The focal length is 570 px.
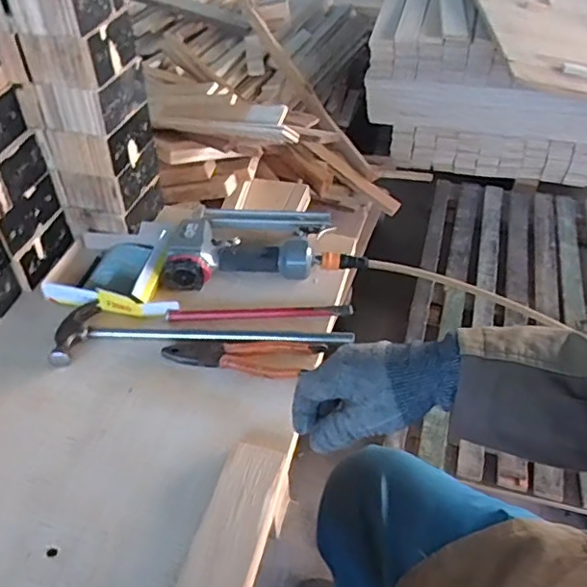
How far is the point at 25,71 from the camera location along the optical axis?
693mm

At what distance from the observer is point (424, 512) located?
64.0 centimetres

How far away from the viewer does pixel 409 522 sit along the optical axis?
2.065 ft

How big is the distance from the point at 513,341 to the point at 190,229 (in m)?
0.461

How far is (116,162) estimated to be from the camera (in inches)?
29.72

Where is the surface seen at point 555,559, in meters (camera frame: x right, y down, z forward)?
(0.252, 0.256, 0.548)

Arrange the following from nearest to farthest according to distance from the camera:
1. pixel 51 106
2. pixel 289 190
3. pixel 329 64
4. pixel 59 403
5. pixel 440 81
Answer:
pixel 59 403, pixel 51 106, pixel 289 190, pixel 440 81, pixel 329 64

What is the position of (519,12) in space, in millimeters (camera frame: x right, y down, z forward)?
(753, -936, 1902)

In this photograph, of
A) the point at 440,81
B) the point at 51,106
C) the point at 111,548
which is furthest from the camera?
the point at 440,81

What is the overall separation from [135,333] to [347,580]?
0.408 metres

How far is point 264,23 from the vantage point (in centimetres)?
191.9

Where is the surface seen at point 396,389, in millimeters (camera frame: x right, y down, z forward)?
(84, 78, 463)

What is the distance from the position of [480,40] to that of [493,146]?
0.344 meters

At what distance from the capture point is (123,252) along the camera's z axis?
805 millimetres

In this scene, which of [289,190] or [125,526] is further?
[289,190]

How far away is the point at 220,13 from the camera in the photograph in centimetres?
203.0

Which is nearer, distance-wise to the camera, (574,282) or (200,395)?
(200,395)

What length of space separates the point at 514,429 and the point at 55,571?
41.7 centimetres

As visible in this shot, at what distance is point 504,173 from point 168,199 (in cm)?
116.0

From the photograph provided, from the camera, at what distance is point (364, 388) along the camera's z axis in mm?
467

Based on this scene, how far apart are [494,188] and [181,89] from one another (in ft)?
3.398

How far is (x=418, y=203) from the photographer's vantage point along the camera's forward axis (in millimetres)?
1601

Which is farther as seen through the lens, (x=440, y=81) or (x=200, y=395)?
(x=440, y=81)
